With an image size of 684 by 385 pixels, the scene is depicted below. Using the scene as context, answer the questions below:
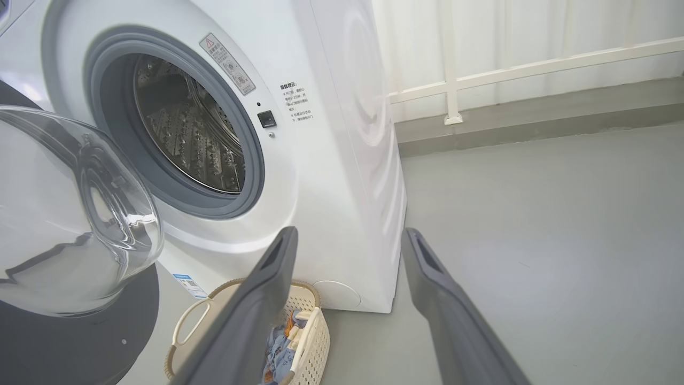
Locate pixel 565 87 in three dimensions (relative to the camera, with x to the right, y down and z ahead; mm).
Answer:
(825, -382, 933)

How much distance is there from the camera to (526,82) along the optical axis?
0.959m

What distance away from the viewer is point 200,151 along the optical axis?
57.8 centimetres

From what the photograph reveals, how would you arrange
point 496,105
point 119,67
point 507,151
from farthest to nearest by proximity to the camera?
point 496,105, point 507,151, point 119,67

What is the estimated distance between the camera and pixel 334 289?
50.2 centimetres

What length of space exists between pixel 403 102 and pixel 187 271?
957 mm

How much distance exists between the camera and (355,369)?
464mm

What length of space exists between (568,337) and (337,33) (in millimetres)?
577

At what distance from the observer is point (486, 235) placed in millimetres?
623

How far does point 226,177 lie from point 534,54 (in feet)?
3.377

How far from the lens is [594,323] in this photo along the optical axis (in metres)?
0.406

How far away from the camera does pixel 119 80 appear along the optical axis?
40.8cm

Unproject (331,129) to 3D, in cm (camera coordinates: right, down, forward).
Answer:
(-1.1, -7.4, 31.1)

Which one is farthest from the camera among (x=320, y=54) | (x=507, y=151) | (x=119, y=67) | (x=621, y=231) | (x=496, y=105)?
(x=496, y=105)

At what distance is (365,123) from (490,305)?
40.6 centimetres

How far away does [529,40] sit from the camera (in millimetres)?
832

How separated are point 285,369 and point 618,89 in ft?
4.310

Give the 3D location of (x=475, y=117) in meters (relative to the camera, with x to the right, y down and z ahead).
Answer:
(0.518, -0.285, 1.004)

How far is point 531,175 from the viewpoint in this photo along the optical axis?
748mm

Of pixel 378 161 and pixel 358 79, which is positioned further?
pixel 378 161

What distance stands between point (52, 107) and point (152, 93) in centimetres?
15.1

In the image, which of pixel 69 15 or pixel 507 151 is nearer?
pixel 69 15

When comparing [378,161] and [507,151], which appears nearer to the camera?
[378,161]
